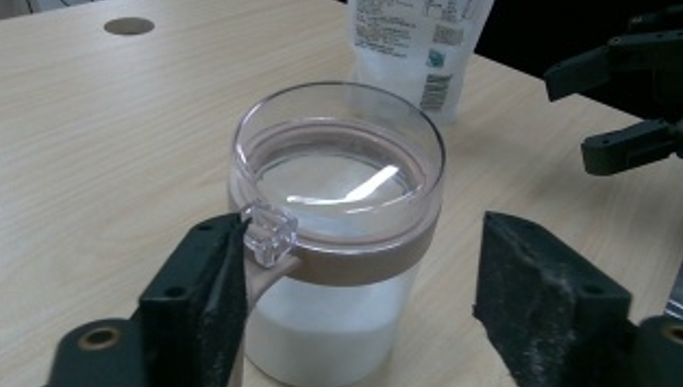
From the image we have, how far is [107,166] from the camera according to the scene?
306 mm

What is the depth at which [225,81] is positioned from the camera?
0.418m

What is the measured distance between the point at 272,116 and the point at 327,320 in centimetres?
8.1

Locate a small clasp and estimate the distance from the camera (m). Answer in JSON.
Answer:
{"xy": [270, 238], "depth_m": 0.143}

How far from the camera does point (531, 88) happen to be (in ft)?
1.563

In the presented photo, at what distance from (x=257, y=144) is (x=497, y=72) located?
1.279 feet

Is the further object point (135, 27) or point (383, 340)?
point (135, 27)

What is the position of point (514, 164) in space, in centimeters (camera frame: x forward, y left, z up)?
(36.4, -13.1, 2.2)

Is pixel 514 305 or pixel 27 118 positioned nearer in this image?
pixel 514 305

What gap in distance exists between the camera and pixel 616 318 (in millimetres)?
71

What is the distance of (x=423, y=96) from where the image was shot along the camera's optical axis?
0.368 metres

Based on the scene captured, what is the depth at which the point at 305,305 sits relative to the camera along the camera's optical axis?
0.169 metres

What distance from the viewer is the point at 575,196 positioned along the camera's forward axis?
1.116 feet

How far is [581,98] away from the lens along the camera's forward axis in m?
0.466

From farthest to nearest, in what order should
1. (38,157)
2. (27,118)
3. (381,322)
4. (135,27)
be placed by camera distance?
1. (135,27)
2. (27,118)
3. (38,157)
4. (381,322)

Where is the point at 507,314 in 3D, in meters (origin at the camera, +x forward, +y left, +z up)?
(0.091, -0.032, -0.023)

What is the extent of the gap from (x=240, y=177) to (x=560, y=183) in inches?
10.69

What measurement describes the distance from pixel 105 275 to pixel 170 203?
0.063m
